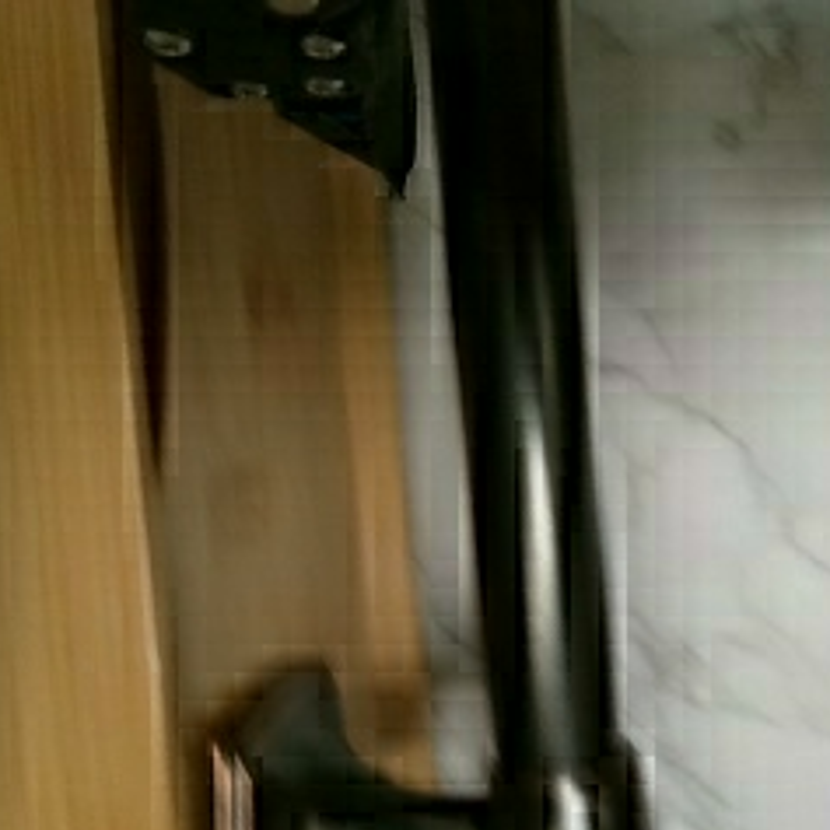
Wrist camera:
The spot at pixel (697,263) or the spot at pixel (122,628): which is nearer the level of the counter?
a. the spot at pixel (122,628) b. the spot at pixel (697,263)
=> b. the spot at pixel (697,263)
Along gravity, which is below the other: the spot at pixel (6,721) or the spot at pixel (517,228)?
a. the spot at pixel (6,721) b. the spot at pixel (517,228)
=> b. the spot at pixel (517,228)
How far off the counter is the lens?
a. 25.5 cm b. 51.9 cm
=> a. 25.5 cm
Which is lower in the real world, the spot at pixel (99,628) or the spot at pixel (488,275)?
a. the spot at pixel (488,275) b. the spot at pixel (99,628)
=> a. the spot at pixel (488,275)
